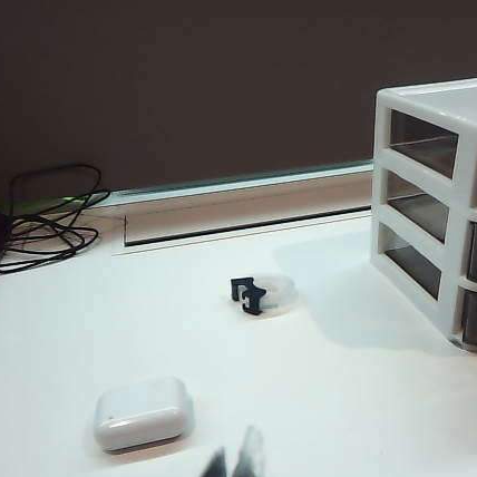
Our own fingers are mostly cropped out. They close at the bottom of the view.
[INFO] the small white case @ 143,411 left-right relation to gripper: left
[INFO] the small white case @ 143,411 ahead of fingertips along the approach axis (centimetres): 15.9
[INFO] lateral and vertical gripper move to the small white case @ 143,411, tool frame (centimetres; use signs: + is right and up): (-7.5, -14.3)
